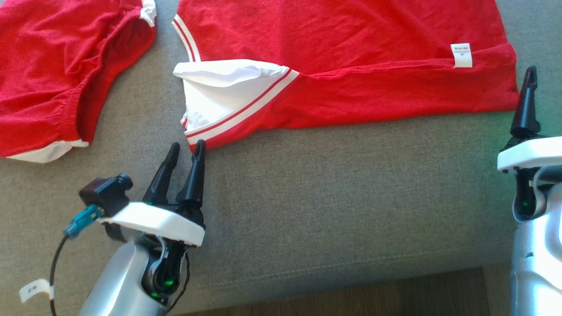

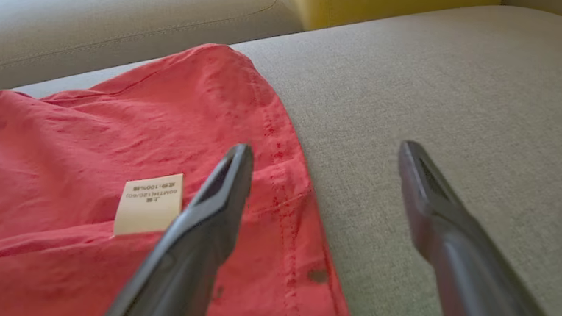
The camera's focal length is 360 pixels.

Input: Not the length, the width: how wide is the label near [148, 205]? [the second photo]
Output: The estimated width of the label near [148, 205] is 2.8 cm.
